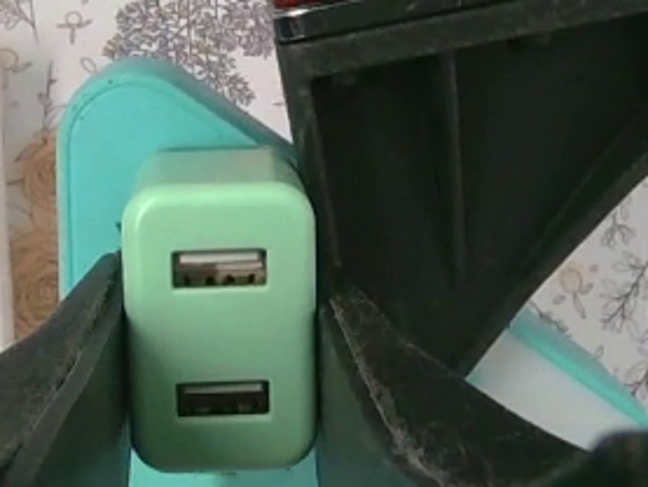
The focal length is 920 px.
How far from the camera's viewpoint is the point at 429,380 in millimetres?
97

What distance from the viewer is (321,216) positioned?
0.141 meters

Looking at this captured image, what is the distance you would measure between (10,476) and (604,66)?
0.118m

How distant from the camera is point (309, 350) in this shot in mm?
127

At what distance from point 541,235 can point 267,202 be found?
6.0cm

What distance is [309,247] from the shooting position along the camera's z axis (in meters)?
0.124

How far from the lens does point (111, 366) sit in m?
0.098

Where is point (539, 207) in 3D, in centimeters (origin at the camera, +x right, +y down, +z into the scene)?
(3.6, -0.6, 15.9)

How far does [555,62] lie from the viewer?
5.90 inches

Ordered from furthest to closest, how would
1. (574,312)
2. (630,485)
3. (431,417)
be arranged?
(574,312), (431,417), (630,485)

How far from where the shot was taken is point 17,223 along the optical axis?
311 millimetres

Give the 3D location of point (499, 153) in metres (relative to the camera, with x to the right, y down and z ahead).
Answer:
(0.029, -0.015, 0.154)

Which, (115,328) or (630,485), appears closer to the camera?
(630,485)

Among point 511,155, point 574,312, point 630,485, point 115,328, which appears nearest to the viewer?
point 630,485

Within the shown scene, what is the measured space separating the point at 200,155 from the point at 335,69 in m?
0.025

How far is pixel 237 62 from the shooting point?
0.351m

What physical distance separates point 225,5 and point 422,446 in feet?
0.992

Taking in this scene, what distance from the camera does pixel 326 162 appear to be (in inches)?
5.58

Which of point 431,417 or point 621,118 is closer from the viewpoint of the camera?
point 431,417

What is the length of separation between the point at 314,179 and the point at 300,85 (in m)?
0.014

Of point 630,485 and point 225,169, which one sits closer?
point 630,485

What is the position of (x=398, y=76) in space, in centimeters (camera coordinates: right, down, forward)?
(1.2, -2.6, 14.5)
